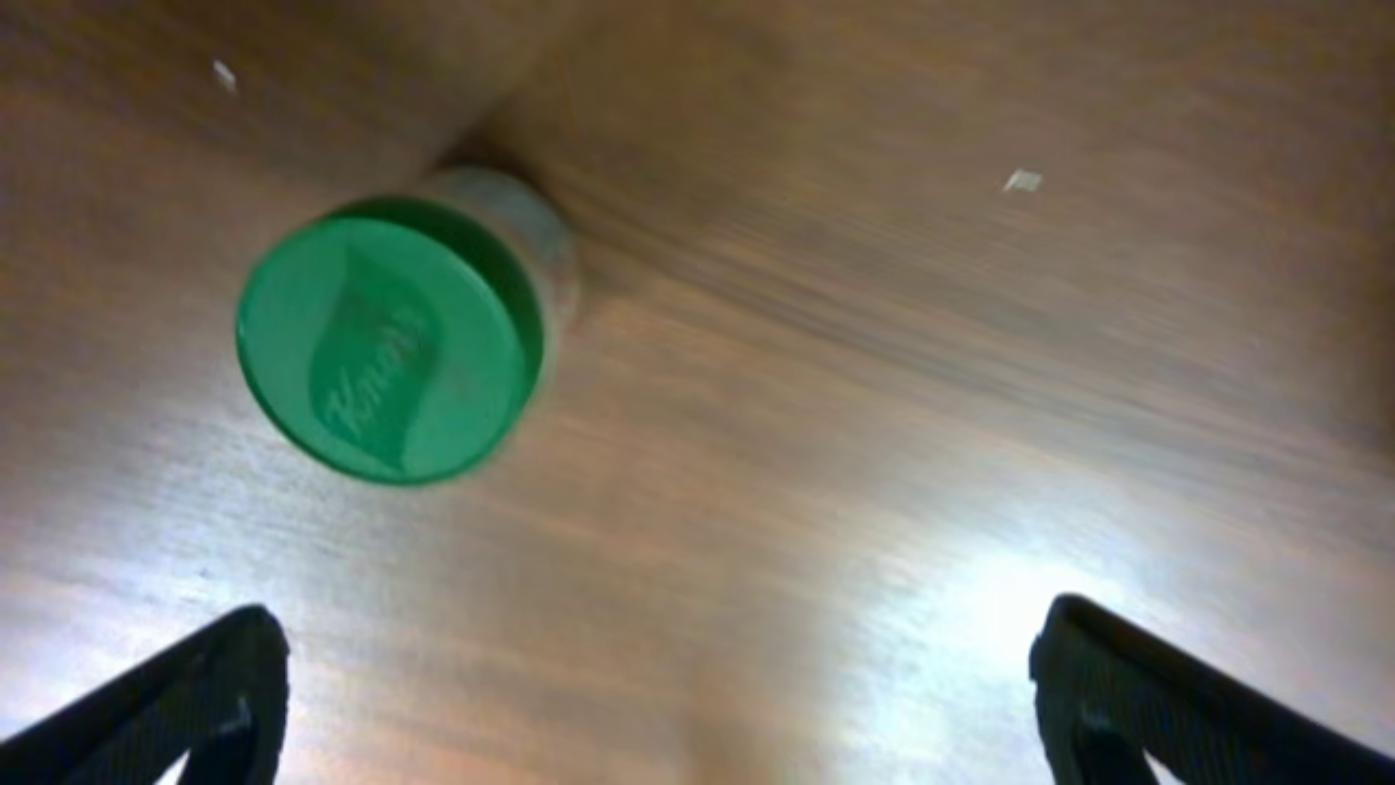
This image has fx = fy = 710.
If the camera panned right, would the green-lidded jar's distance from the centre of the view grow? Return JSON.

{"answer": "yes"}

If you covered the half of the photo that doesn't show the green-lidded jar, which half would stay visible, right or left? Return JSON.

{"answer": "left"}

